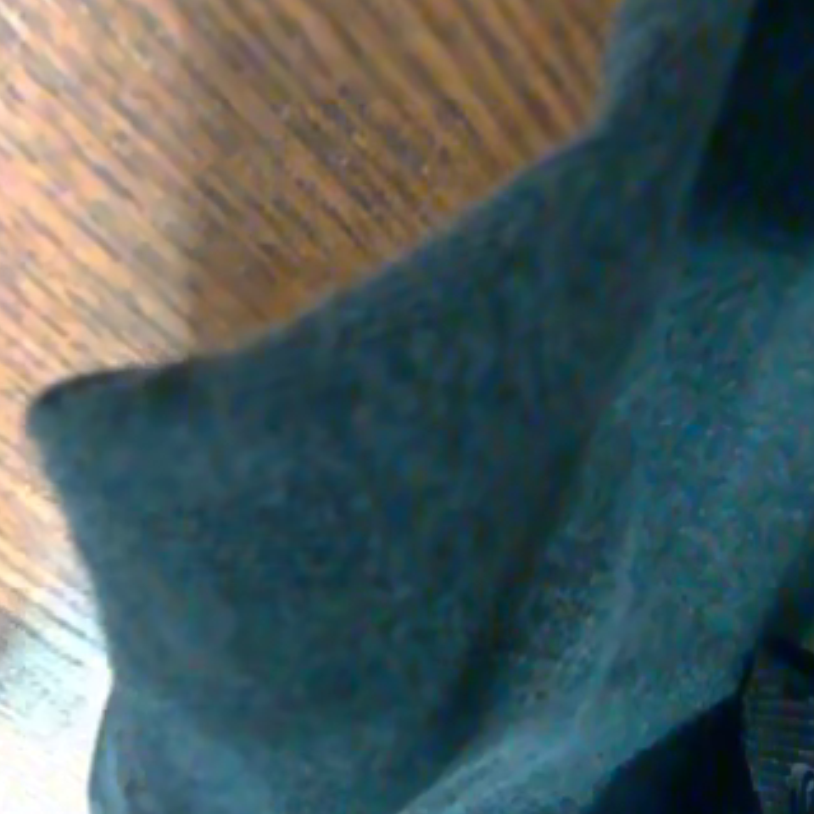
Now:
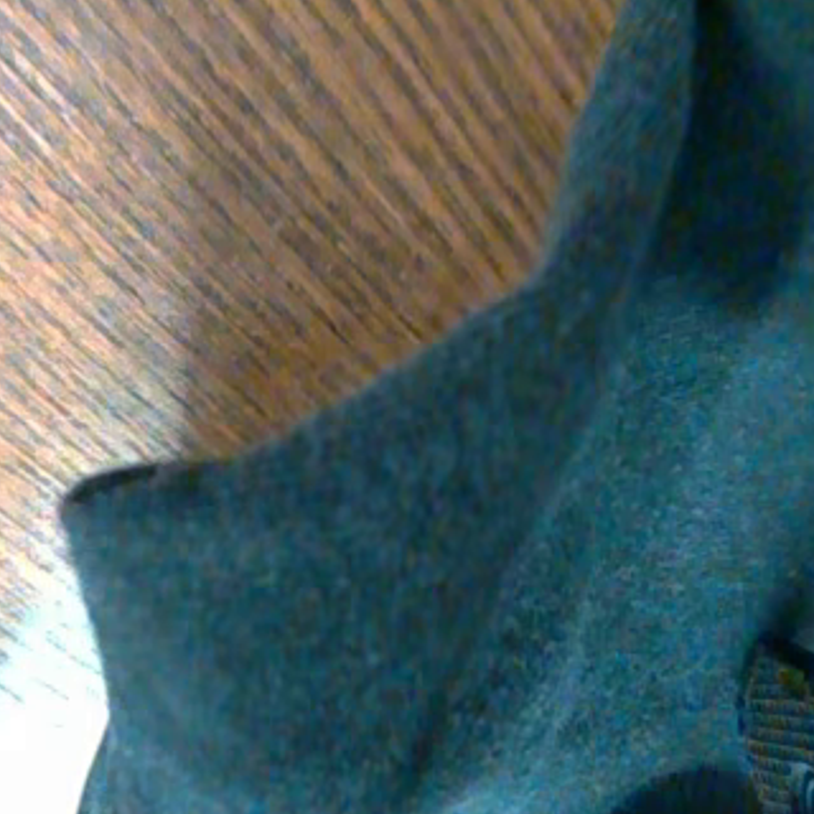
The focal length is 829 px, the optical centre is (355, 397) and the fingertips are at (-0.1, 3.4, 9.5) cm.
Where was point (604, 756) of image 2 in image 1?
[651, 694]
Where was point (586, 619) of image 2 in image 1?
[633, 548]
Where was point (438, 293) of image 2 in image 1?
[465, 188]
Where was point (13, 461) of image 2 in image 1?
[10, 386]
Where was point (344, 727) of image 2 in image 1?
[370, 668]
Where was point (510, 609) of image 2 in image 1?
[554, 537]
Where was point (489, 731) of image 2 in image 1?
[531, 670]
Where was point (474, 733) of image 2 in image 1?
[515, 673]
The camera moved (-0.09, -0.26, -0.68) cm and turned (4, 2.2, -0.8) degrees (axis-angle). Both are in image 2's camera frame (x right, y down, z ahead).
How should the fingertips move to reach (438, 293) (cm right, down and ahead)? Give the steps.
Same point in image 1: (465, 188)
Lens distortion: small
Corrected for the turn = (465, 188) rotated by (-4, -2.2, 0.8) degrees = (434, 251)
Shift in y = 251 - 293 = -42 px
Pixels from centre = 251 - 397 = -146 px
Depth = (focal length * move down - pixels from centre * move ahead) / shift = (829 * (-0.26) - (-146) * (-0.68)) / (-42) = (-215.54 - 99.28) / (-42) = -314.82 / (-42) = 7.5 cm
Right of the camera = (x - centre x) * depth / focal length = (438 - 355) * 7.5 / 829 = 0.8 cm
Down from the camera = (y - centre y) * depth / focal length = (293 - 397) * 7.5 / 829 = -0.9 cm
From the fingertips = (right, down, depth) - fingertips = (0.8, -0.9, 7.5) - (-0.1, 3.4, 9.5) = (0.9, -4.3, -2.0) cm
Between the fingers? no
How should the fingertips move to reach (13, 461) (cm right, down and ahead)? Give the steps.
Same point in image 1: (10, 386)
Lens distortion: small
Corrected for the turn = (10, 386) rotated by (-4, -2.2, 0.8) degrees = (-29, 439)
Shift in x = -29 - 13 = -42 px
Pixels from centre = -29 - 355 = -384 px
Depth = (focal length * move right - pixels from centre * move ahead) / shift = (829 * (-0.09) - (-384) * (-0.68)) / (-42) = (-74.61 - 261.12) / (-42) = -335.73 / (-42) = 8.0 cm
Right of the camera = (x - centre x) * depth / focal length = (13 - 355) * 8.0 / 829 = -3.3 cm
Down from the camera = (y - centre y) * depth / focal length = (461 - 397) * 8.0 / 829 = 0.6 cm
From the fingertips = (right, down, depth) - fingertips = (-3.3, 0.6, 8.0) - (-0.1, 3.4, 9.5) = (-3.2, -2.8, -1.5) cm
Between the fingers? no
